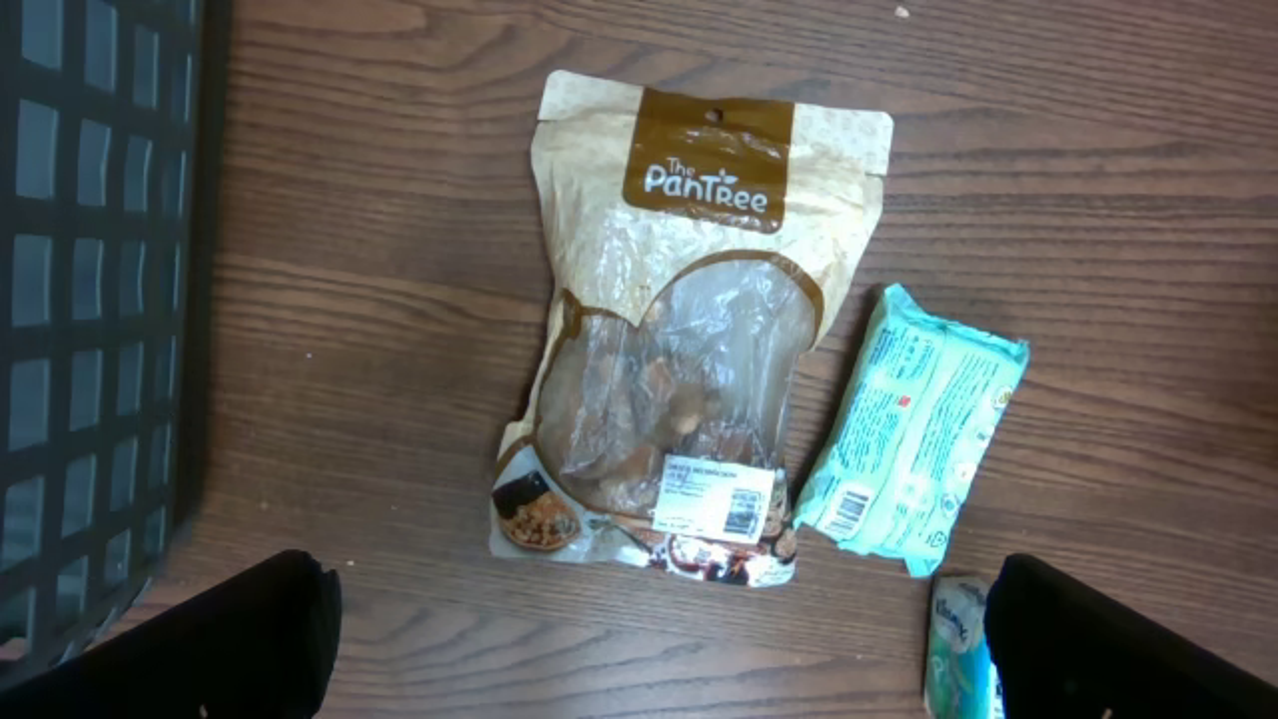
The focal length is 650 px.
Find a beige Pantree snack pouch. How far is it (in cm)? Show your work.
Position in the image: (711, 196)
Opposite edges: (657, 565), (716, 100)
Size in pixels = √((716 - 657)² + (565 - 100)²) = 469 px
Real size ≈ 21.6 cm
Depth = focal length · real size / size in pixels = 650 · 21.6 / 469 = 29.9 cm
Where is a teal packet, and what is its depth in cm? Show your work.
Position in the image: (939, 370)
Opposite edges: (856, 552), (956, 323)
Size in pixels = √((956 - 856)² + (552 - 323)²) = 250 px
Real size ≈ 11.7 cm
Depth = focal length · real size / size in pixels = 650 · 11.7 / 250 = 30.4 cm
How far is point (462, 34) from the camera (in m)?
0.297
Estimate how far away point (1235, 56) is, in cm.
30.9
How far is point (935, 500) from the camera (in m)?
0.305
